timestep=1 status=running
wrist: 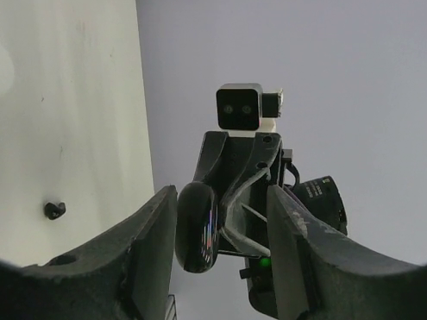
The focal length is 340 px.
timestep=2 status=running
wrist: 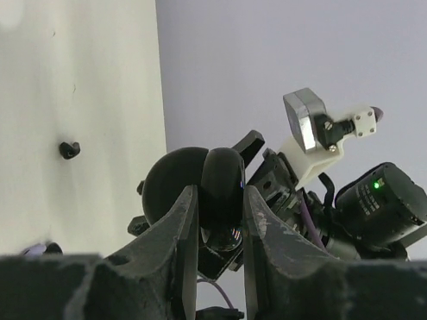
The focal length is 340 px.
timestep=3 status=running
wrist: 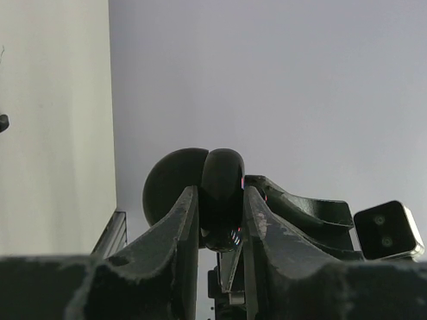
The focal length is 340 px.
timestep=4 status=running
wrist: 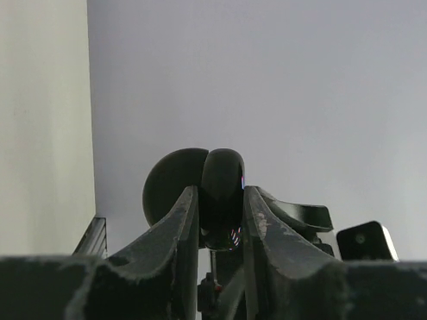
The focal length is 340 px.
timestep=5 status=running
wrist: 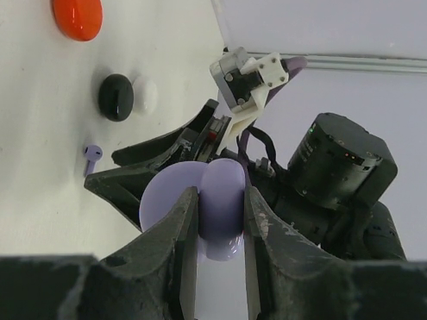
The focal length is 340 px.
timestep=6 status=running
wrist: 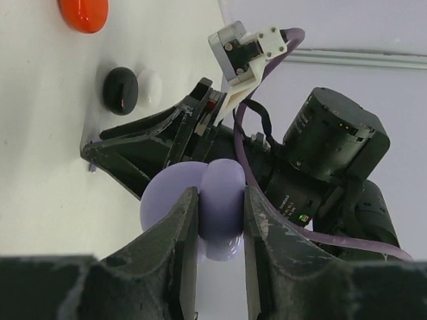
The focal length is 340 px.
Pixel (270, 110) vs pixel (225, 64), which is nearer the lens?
Pixel (225, 64) is closer to the camera.

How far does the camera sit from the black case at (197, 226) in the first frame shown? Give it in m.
It's roughly 0.168 m from the lens.

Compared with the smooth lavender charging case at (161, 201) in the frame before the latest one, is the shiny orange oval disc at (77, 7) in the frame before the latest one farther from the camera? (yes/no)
Yes.

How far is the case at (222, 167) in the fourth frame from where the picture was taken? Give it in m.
The camera is 0.146 m from the case at (222, 167) in the fourth frame.

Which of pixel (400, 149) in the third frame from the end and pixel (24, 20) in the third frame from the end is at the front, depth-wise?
pixel (24, 20) in the third frame from the end

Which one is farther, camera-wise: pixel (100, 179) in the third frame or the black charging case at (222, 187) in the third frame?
Pixel (100, 179) in the third frame.

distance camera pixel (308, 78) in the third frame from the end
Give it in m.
It's roughly 0.731 m from the lens.

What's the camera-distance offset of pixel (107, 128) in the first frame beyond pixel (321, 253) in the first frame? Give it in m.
Something like 0.416 m.

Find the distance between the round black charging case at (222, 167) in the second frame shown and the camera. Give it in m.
That's 0.146 m.

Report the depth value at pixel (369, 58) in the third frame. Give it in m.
0.716 m from the camera.

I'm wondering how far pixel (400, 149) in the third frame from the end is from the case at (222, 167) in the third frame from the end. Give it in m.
Best guess: 0.795 m.

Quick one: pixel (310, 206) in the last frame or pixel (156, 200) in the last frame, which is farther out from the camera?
Pixel (310, 206) in the last frame, it's more distant.

